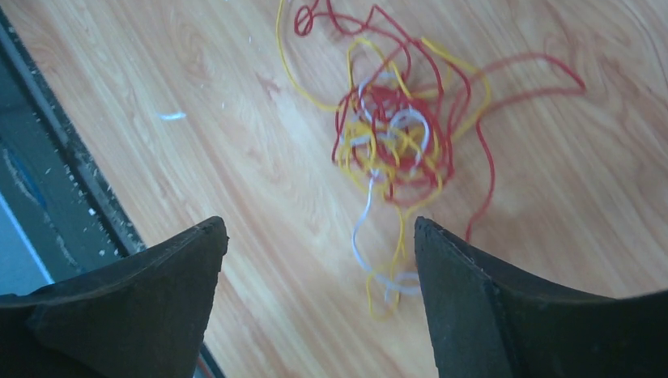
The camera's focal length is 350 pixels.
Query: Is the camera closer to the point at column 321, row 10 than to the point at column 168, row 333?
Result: No.
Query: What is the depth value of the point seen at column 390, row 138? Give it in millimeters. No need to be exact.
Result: 228 mm.
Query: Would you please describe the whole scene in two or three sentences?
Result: A tangle of thin red, yellow and pale strands lies on a light wood-look surface. Two dark gripper fingers reach in from the bottom of the view, and a dark area lies past the surface's edge on the left.
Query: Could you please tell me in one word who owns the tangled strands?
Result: Unknown
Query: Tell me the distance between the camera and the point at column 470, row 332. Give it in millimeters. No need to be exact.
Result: 88 mm.
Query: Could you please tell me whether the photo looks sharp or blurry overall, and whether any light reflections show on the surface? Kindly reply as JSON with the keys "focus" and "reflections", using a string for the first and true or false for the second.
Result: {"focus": "blurry", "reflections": true}
